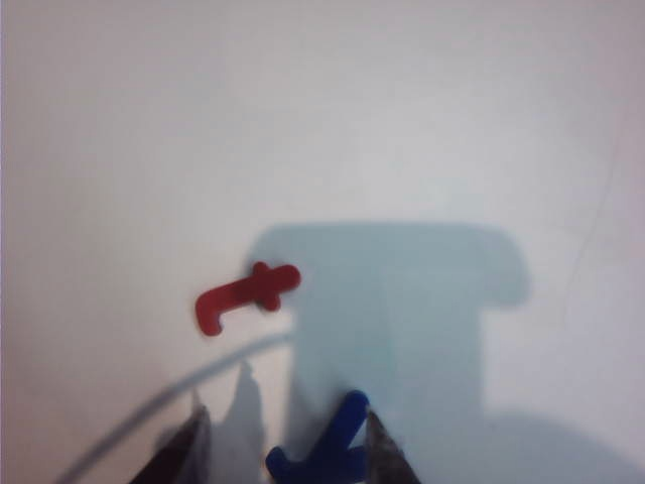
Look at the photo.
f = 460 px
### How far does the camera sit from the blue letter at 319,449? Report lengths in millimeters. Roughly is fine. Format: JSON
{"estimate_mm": 125}

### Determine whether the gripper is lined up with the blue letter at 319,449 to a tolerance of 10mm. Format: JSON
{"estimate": false}

